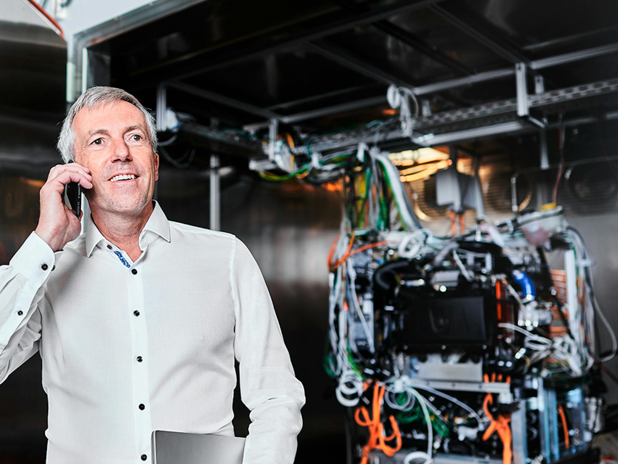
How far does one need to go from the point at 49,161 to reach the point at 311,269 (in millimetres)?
3127

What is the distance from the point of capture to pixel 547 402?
417 cm

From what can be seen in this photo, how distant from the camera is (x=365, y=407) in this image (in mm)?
4267

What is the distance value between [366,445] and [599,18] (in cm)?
254

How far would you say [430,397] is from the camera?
13.4 ft

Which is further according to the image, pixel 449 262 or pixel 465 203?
pixel 465 203

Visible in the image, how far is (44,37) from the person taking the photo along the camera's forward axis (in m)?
2.46

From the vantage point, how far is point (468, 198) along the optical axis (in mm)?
5923

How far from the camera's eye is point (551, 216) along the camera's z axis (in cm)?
434

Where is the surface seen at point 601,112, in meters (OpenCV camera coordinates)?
(1.83, -0.74, 4.69)

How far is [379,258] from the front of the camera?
4345 mm

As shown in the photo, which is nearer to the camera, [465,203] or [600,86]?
[600,86]

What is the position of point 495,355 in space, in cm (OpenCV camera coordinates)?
(98, 65, 389)

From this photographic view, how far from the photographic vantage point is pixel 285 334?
16.4ft

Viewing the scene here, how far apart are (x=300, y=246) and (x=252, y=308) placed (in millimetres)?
3931

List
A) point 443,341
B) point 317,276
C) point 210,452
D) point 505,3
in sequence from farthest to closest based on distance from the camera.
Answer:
point 317,276 > point 443,341 > point 505,3 > point 210,452

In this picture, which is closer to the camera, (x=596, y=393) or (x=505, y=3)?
(x=505, y=3)

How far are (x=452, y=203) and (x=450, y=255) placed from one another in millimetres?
1689

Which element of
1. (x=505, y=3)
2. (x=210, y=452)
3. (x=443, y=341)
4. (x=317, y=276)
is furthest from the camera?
(x=317, y=276)

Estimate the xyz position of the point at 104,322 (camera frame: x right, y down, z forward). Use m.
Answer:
(-0.37, 0.16, 1.30)

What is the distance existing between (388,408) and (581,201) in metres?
2.67

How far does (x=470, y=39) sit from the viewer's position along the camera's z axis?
12.0ft

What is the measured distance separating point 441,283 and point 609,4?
1.61m
